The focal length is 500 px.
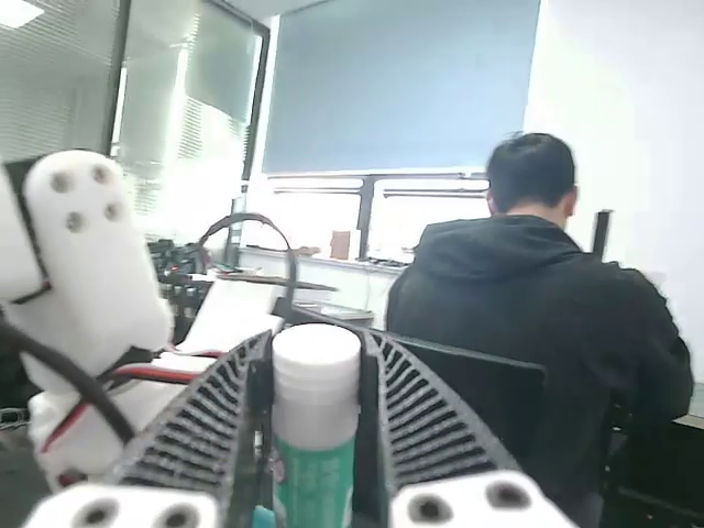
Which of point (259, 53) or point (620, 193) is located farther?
point (259, 53)

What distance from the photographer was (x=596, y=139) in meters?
2.097

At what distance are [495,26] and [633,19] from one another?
0.612m

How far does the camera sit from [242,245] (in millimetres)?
3286

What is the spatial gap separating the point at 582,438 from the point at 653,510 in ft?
2.026

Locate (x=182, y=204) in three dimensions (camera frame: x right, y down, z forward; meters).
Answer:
(-1.088, -0.359, 3.355)

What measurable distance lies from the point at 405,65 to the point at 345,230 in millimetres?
980

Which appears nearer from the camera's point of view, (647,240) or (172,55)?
(647,240)

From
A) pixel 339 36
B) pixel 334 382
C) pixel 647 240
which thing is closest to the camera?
pixel 334 382

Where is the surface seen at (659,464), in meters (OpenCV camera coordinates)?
(0.710, 0.467, 1.128)

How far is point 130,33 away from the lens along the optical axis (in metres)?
3.042

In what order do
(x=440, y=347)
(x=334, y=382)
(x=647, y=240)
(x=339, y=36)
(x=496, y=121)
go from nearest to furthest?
(x=334, y=382)
(x=440, y=347)
(x=647, y=240)
(x=496, y=121)
(x=339, y=36)

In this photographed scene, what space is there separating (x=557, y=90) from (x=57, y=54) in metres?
2.634

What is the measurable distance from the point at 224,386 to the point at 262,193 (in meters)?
3.458

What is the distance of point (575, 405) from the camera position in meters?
0.724

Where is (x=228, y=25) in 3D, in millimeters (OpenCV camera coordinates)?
(-799, -1594, 3455)

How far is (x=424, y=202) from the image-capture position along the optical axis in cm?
267.9

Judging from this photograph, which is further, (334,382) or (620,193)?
(620,193)

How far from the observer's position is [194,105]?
10.951 feet

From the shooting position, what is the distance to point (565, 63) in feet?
7.227

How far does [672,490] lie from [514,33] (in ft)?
6.643

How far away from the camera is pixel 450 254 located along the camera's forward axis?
85.1 centimetres

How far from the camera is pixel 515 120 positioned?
7.676 feet
